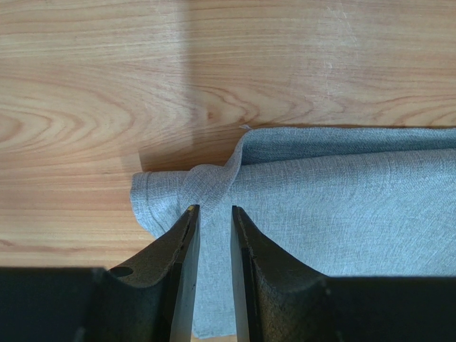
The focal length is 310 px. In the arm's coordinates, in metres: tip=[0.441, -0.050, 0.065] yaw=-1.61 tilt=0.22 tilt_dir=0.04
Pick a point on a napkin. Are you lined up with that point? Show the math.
Napkin: pixel (366, 199)
Where the gripper would land: (217, 166)
Offset right in the picture ≈ 0.096 m
Offset up in the picture ≈ -0.027 m
Picture right, in the arm's axes = (cos(yaw), sin(yaw)) = (cos(-1.61), sin(-1.61)) = (-0.039, -0.999)
Picture up, in the arm's axes = (-sin(yaw), cos(yaw)) = (0.999, -0.039)
Move = offset right × picture right + offset up × picture up = 0.096 × (-0.039, -0.999) + (-0.027) × (0.999, -0.039) = (-0.031, -0.095) m
Target = tip + move = (0.441, -0.050) + (-0.031, -0.095) = (0.410, -0.145) m
Length of the move = √((-0.031)² + (-0.095)²) = 0.100 m
Lined up (within 0.02 m)? 0.100 ≥ 0.02, so no
